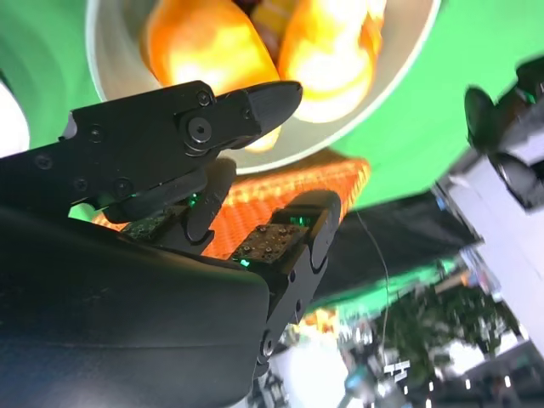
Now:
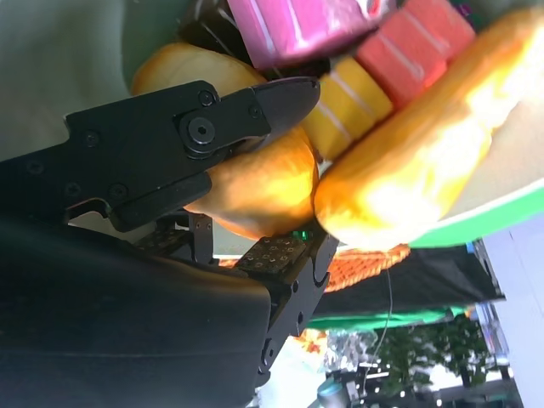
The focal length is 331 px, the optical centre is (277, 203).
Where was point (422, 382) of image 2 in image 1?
[443, 361]
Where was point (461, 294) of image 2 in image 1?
[445, 246]
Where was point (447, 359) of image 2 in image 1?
[460, 333]
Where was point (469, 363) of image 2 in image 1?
[482, 333]
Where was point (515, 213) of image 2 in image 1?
[456, 143]
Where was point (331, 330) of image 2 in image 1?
[339, 306]
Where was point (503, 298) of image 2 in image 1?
[482, 241]
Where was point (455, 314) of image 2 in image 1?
[446, 269]
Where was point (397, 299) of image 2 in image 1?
[390, 265]
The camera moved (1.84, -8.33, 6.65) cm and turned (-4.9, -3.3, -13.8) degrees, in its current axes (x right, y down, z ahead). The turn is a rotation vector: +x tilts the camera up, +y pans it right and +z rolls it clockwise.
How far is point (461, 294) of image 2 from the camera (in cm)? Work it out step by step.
Match in image 1: (445, 246)
Lens distortion: small
With the camera's turn undone = (445, 246) rotated by (4.9, 3.3, 13.8) degrees = (455, 260)
Shift in y = 260 - 294 = -34 px
Pixels from centre = 260 - 203 = 57 px
Depth = (focal length · move down - pixels from centre · move ahead) / shift = (331 · (-8.33) - 57 · 6.65) / (-34) = (-2757.23 - 379.05) / (-34) = -3136.28 / (-34) = 92.2 cm
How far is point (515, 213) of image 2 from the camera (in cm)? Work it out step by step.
Match in image 1: (456, 143)
Lens distortion: small
With the camera's turn undone = (456, 143) rotated by (4.9, 3.3, 13.8) degrees = (497, 160)
Shift in y = 160 - 213 = -53 px
Pixels from centre = 160 - 203 = -43 px
Depth = (focal length · move down - pixels from centre · move ahead) / shift = (331 · (-8.33) - (-43) · 6.65) / (-53) = (-2757.23 - (-285.95)) / (-53) = -2471.28 / (-53) = 46.6 cm
